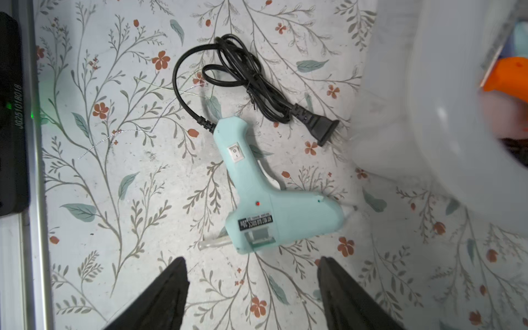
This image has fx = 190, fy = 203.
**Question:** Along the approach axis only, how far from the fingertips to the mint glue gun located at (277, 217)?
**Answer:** Approx. 5.6 cm.

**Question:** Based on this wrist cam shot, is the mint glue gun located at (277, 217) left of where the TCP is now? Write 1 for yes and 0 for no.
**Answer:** 0

